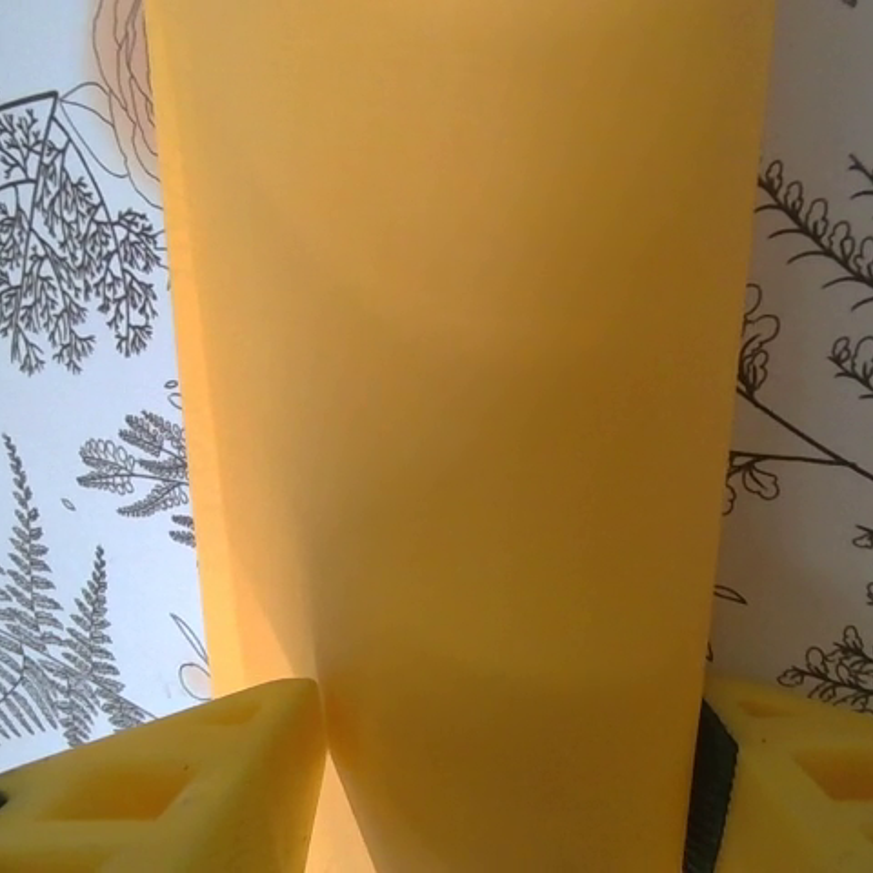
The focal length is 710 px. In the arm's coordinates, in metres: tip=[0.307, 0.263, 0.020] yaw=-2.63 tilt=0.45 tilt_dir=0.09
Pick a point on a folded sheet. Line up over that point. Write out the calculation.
Folded sheet: pixel (466, 364)
Going straight down, the gripper lands at: (498, 706)
Offset right in the image ≈ 0.000 m
Offset up in the image ≈ 0.046 m
Image right, in the arm's axes = (cos(yaw), sin(yaw)) = (cos(-2.63), sin(-2.63)) = (-0.872, -0.490)
Image up, in the arm's axes = (-sin(yaw), cos(yaw)) = (0.490, -0.872)
Move = offset right × image right + offset up × image up = 0.000 × (-0.872, -0.490) + 0.046 × (0.490, -0.872) = (0.023, -0.040) m
New position = tip + move = (0.307, 0.263) + (0.023, -0.040) = (0.330, 0.223) m
Distance to move = √(0.023² + (-0.040)²) = 0.046 m
Lined up already (within 0.02 m)? 0.046 ≥ 0.02, so no
